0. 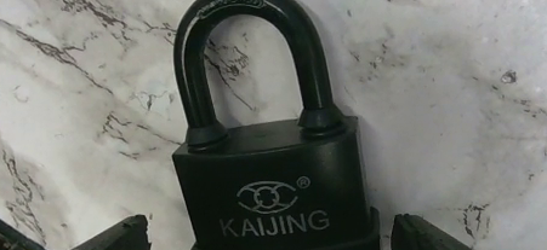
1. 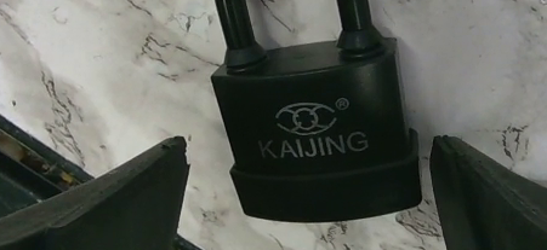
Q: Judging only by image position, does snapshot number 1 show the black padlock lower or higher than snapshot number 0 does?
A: higher
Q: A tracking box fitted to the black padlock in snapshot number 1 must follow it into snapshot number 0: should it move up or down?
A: down
